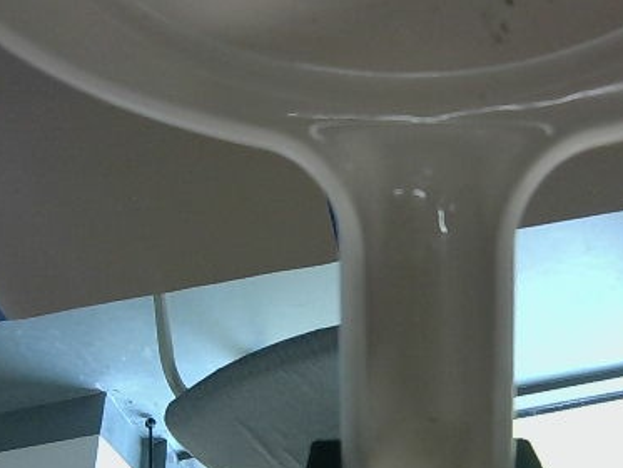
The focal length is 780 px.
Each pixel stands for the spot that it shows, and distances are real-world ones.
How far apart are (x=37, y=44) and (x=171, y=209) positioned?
0.342 m

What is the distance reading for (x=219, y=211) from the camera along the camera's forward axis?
0.486 metres

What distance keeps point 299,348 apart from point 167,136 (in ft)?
2.628

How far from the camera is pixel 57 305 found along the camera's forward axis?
1.740ft

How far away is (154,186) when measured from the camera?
46.9 centimetres

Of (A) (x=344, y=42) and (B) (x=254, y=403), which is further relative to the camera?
(B) (x=254, y=403)

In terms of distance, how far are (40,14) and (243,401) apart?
1.127m

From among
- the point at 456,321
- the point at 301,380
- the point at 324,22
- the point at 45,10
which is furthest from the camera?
the point at 301,380

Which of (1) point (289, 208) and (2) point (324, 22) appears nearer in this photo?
(2) point (324, 22)

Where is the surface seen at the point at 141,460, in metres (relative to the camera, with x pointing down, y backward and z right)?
(0.606, -2.091, -0.456)

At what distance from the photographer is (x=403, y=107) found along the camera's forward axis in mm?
157

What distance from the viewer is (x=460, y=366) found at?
12.9 cm

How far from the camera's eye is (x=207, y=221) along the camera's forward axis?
49.1 centimetres

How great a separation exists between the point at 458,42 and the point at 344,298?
0.234 ft

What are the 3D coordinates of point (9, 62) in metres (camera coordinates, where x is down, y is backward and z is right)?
(-0.086, -0.411, -0.152)

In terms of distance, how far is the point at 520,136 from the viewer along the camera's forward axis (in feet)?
0.441

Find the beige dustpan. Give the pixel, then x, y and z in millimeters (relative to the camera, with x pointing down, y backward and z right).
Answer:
(369, 57), at (-40, -179, 13)

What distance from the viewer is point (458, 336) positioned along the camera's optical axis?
0.129 m
